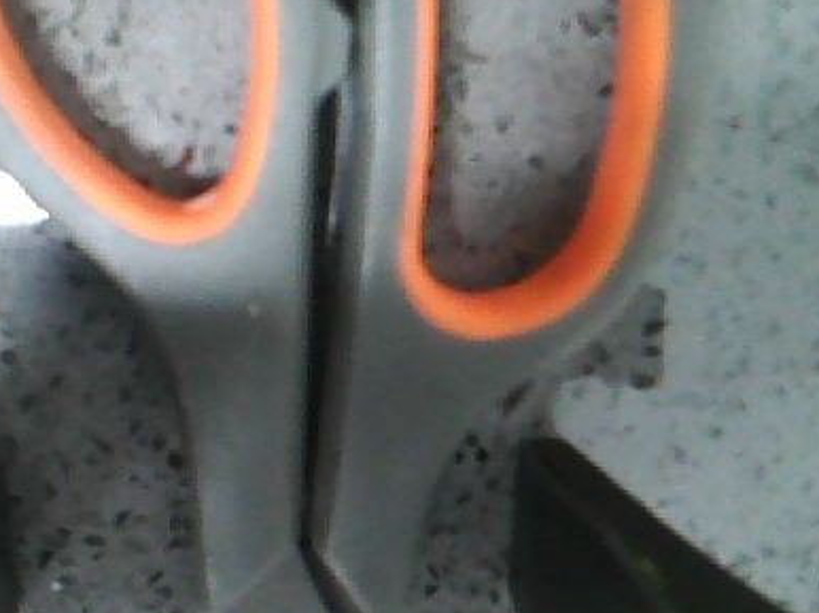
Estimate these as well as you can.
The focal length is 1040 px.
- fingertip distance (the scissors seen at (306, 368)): 1.9 centimetres
